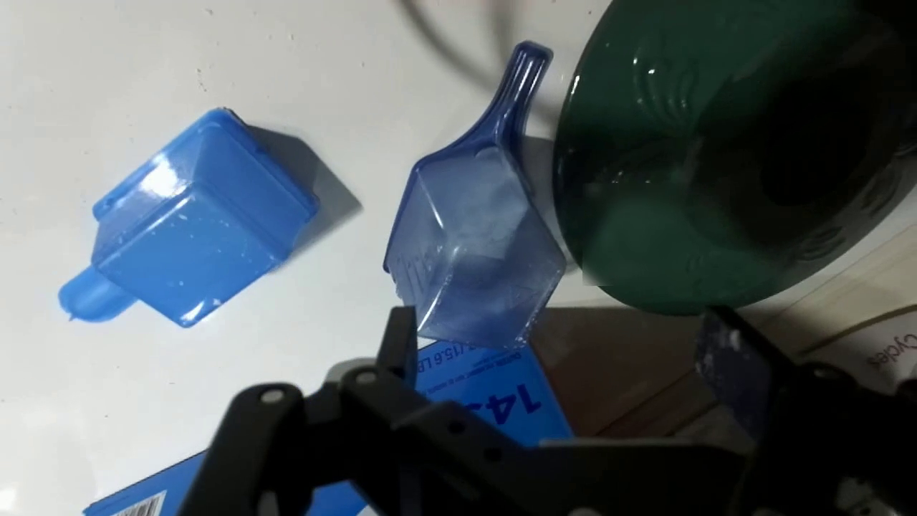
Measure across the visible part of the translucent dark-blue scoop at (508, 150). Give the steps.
Real size ≈ 13.7 cm
Edge pixels: (449, 342), (541, 45)
Apparent size = √((541 - 449)² + (342 - 45)²) = 311 px
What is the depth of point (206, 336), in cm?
27.7
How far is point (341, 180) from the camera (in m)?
0.25
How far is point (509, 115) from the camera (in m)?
0.24
